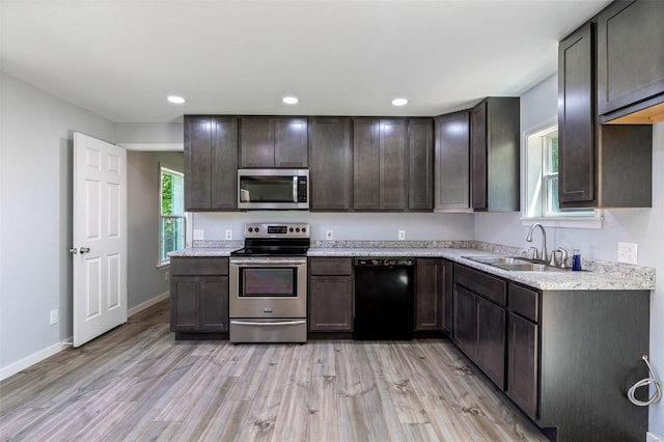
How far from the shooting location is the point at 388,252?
10.8 ft

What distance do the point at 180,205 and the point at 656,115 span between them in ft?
19.3

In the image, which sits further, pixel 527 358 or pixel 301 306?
pixel 301 306

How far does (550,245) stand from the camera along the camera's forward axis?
252 cm

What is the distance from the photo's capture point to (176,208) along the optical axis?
213 inches

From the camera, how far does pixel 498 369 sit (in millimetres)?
2172

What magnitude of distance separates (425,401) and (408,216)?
2.16 m

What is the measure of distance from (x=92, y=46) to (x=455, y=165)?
324 cm

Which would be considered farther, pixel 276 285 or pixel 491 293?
pixel 276 285

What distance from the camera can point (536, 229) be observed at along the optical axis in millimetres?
2686

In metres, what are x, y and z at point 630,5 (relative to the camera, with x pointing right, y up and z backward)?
(1.47, 1.06, -1.53)

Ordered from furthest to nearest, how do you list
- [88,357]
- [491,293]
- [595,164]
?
[88,357] > [491,293] > [595,164]

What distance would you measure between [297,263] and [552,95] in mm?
2652

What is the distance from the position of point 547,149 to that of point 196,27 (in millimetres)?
2906

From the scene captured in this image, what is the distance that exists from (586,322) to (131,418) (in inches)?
111

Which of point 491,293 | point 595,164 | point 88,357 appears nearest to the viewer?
point 595,164

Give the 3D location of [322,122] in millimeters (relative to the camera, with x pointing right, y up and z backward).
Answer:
(-111, 1109, -3529)

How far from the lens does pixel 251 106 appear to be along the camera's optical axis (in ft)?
10.6

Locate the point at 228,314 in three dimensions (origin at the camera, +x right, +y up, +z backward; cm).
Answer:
(-107, -97, -324)

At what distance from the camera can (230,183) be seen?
3.51 meters

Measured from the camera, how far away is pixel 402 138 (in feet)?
11.7

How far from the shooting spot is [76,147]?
304 centimetres

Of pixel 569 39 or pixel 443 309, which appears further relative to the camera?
pixel 443 309
